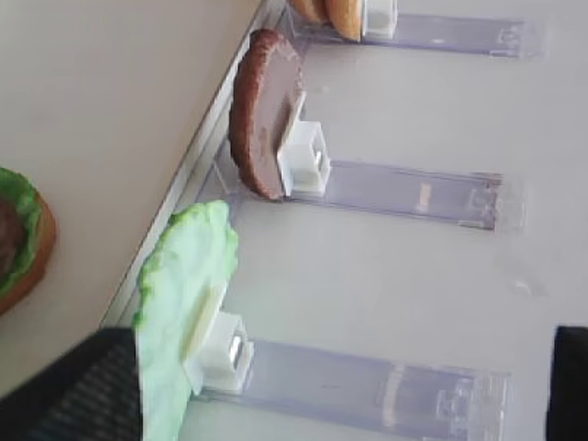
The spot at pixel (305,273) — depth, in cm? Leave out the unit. 39.1
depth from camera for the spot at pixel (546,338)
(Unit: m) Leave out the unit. 0.345
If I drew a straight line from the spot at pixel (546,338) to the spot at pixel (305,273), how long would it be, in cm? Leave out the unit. 13.0
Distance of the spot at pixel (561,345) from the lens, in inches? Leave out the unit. 4.4
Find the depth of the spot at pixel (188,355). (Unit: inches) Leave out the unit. 12.4
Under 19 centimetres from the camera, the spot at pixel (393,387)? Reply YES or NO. NO
